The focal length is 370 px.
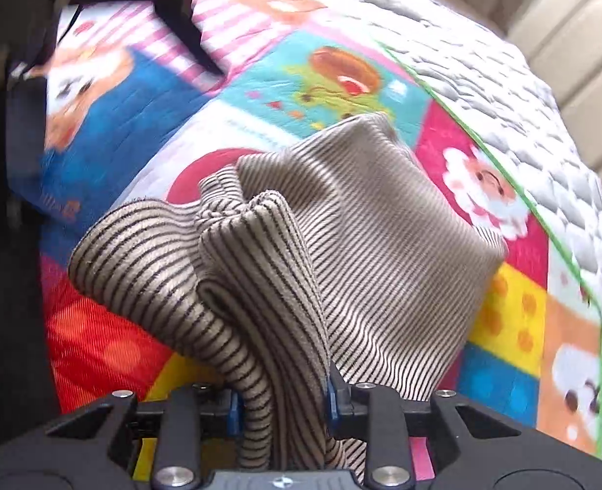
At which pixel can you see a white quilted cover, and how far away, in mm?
[573,185], 465 mm

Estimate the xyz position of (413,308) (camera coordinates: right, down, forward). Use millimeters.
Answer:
(67, 36, 206)

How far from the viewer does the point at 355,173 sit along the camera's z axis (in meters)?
0.251

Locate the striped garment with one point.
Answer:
(278,264)

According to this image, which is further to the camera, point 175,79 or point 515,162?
point 515,162

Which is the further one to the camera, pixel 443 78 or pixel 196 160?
pixel 443 78

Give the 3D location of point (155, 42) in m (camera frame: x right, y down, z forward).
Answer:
(-0.138, -0.202, 0.299)

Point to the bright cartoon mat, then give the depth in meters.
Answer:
(121,112), 0.259 meters

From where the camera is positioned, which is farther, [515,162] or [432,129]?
[515,162]

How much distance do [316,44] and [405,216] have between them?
0.274 meters

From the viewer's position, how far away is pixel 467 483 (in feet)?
0.162

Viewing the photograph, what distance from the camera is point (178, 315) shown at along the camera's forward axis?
97 millimetres

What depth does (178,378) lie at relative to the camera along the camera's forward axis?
0.193 m

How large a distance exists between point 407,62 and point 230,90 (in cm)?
28.0

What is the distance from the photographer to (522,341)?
0.917 ft

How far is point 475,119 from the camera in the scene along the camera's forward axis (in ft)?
1.447

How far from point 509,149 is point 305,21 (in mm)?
320

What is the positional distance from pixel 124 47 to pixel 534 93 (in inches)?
28.97

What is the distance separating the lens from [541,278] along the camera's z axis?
32.4 cm

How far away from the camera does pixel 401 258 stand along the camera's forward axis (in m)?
0.227
